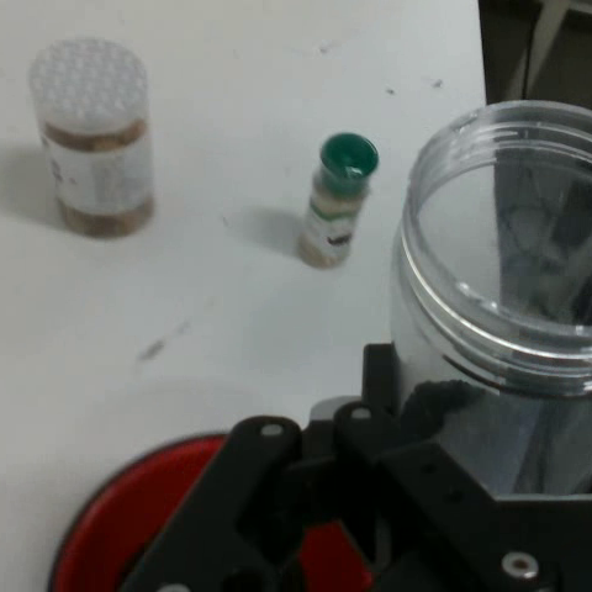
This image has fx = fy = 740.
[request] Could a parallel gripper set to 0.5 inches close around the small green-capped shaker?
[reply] no
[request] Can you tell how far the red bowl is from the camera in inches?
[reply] 15.0
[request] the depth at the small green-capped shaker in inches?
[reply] 18.6
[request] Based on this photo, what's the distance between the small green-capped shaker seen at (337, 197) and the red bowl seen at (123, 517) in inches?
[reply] 8.7
